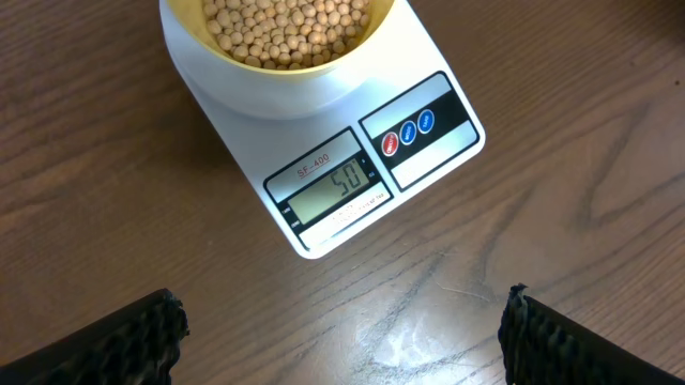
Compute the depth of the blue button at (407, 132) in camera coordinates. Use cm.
The blue button at (407, 132) sits about 22.8 centimeters away.
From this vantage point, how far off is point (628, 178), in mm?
Depth: 260 millimeters.
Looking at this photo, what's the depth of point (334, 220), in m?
Roughly 0.225 meters from the viewpoint.
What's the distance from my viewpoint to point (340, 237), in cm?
Point (340, 237) sits about 22.7 centimeters away.
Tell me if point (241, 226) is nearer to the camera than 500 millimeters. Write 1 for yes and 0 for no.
1
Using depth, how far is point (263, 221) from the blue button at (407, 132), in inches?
They're about 4.5 inches apart.
